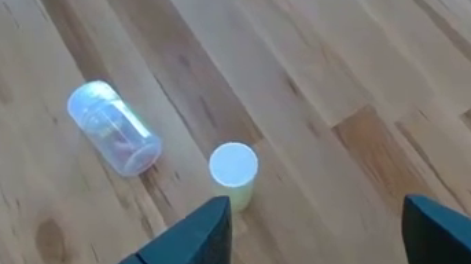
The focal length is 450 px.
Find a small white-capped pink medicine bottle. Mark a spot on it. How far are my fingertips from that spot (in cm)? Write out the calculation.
Where the fingertips would meet: at (325, 213), depth: about 10.9 cm
Small white-capped pink medicine bottle: at (113, 127), depth: about 28.3 cm
Ahead = object depth - fingertip depth = 28.3 - 10.9 = 17.4 cm
Right of the fingertips: about -11.8 cm
Down from the fingertips: about -2.5 cm
Distance = sqrt(ahead^2 + right^2 + down^2) = sqrt(17.4^2 + (-11.8)^2 + (-2.5)^2) = 21.2 cm
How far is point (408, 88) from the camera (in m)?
0.346
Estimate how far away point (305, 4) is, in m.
0.371
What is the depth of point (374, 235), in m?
0.297
